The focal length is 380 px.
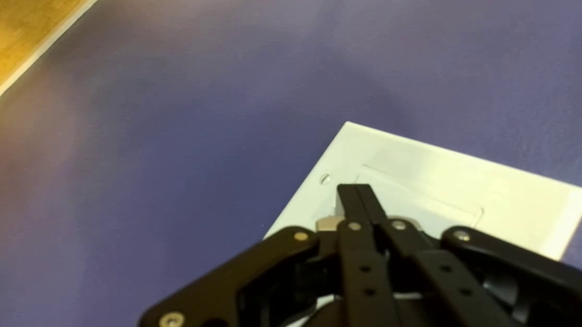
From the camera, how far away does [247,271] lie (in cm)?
10.1

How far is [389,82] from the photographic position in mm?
235

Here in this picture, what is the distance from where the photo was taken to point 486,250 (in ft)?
0.370

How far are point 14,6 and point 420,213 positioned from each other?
1141mm

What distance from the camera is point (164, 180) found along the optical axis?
0.304 m

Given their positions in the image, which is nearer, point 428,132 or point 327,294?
point 327,294

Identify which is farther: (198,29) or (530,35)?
(198,29)

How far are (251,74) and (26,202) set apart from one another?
1.000ft

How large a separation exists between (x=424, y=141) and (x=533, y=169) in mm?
50

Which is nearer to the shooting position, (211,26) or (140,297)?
(140,297)

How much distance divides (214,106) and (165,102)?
8.8 centimetres

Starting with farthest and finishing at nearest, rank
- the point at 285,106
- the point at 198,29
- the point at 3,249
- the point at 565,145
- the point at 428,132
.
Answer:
the point at 198,29 → the point at 3,249 → the point at 285,106 → the point at 428,132 → the point at 565,145

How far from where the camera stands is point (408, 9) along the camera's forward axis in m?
0.266

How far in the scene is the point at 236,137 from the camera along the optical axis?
11.27 inches

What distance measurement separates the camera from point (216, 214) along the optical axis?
0.249 meters

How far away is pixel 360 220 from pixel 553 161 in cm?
9.2

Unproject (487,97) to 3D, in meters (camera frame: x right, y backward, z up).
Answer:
(0.098, -0.193, 0.033)

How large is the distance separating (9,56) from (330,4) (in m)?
0.988

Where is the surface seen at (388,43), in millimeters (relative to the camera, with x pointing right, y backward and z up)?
(65, -257, 80)

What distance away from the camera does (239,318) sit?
0.093 meters

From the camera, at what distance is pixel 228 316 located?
0.087 m

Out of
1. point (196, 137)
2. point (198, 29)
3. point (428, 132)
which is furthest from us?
point (198, 29)

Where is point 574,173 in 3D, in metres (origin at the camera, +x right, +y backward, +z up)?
(0.112, -0.153, -0.004)
